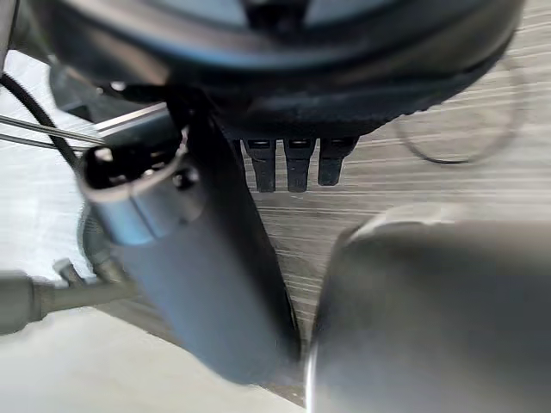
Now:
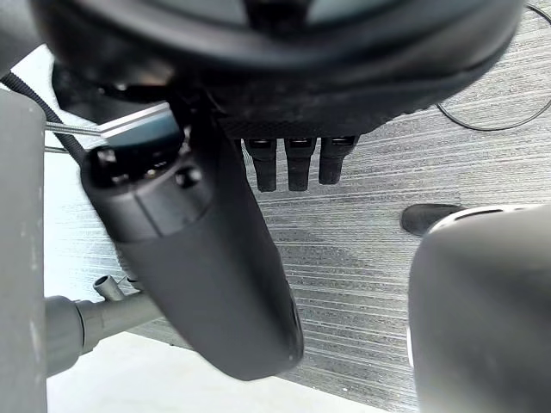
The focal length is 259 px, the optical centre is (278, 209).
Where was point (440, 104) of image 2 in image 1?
[405, 133]
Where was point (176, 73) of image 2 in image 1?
on the gripper
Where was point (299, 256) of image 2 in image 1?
hidden
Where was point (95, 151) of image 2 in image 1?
on the gripper
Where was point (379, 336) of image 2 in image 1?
hidden
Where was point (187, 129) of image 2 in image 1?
on the gripper
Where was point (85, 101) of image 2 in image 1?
on the gripper
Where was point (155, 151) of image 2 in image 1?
on the gripper
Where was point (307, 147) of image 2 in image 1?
on the gripper
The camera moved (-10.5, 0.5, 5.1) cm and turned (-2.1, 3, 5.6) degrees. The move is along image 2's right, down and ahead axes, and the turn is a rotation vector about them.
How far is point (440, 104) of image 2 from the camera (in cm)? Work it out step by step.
Same point in image 1: (405, 133)
Lens distortion: small
With the camera's turn undone = (405, 133) rotated by (2.1, -3, -5.6) degrees = (382, 113)
Parallax in x = 382 - 440 = -58 px
Pixels from centre = 382 - 278 = 104 px
Depth = (focal length * move right - pixels from centre * move ahead) / parallax = (259 * (-10.5) - 104 * 5.1) / (-58) = (-2719.5 - 530.4) / (-58) = -3249.9 / (-58) = 56.0 cm
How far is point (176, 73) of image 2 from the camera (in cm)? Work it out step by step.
Same point in image 1: it moves with the camera, so can't triangulate
Estimated depth ≈ 4.6 cm
